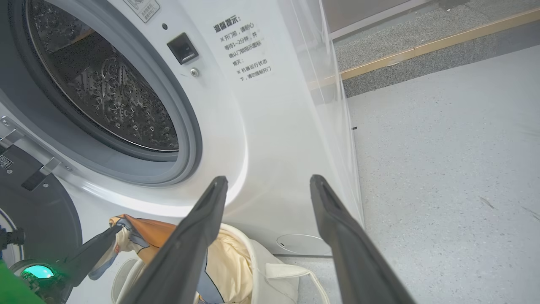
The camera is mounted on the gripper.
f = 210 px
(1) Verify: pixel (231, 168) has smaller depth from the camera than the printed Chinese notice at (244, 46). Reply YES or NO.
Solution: NO
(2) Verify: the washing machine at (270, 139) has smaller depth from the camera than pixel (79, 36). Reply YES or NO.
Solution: YES
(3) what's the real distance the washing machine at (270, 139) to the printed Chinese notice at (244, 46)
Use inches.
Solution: Roughly 3.9 inches
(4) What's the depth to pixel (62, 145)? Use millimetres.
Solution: Roughly 370 millimetres
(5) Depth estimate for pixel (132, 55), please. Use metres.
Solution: Roughly 0.202 metres
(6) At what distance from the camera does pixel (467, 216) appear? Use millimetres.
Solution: Roughly 417 millimetres
